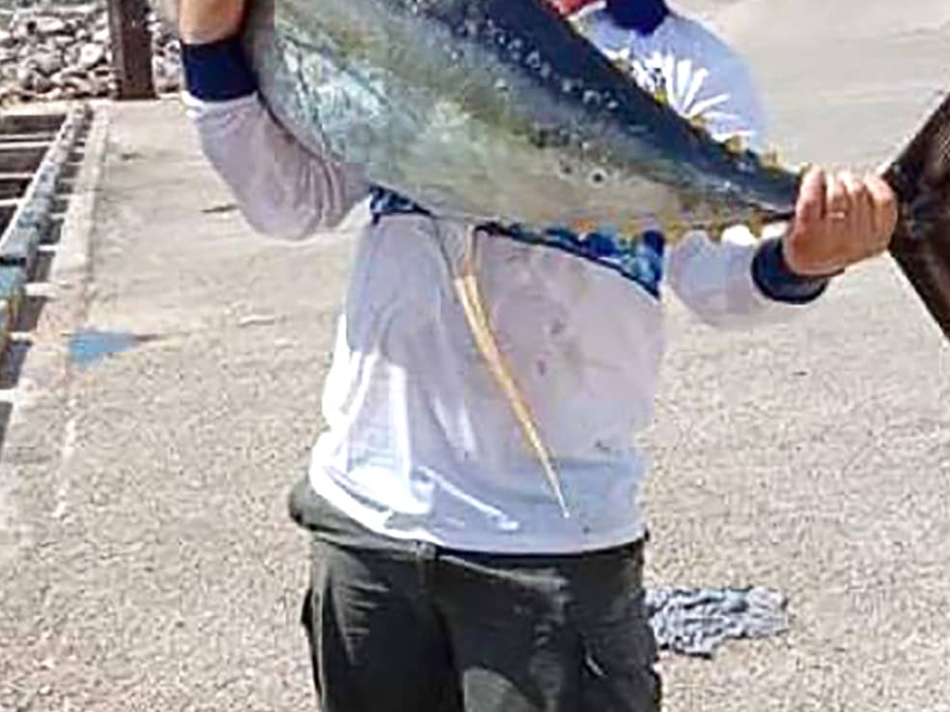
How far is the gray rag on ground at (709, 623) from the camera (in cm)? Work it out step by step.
Opposite edges: (649, 621), (789, 621)
Physical size ≈ 36.4 cm
Size in the image = 789 - 649 = 140 px
Focal length ≈ 2190 px
Distance = focal length · physical size / size in the image = 2190 · 36.4 / 140 = 569.4 cm
